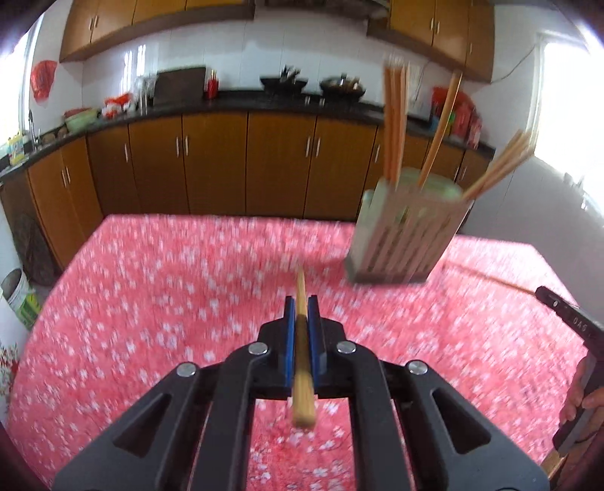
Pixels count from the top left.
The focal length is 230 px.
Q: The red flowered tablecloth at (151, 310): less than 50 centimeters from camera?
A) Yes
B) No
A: A
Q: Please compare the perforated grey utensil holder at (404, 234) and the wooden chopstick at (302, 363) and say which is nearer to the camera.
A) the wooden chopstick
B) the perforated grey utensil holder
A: A
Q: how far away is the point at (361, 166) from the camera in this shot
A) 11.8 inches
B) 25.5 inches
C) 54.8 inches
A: C
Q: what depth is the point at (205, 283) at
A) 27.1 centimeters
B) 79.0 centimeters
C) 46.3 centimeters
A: A
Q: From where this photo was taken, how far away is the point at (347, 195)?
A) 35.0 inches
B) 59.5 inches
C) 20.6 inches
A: B
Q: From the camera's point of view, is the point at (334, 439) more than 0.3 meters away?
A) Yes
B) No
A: B
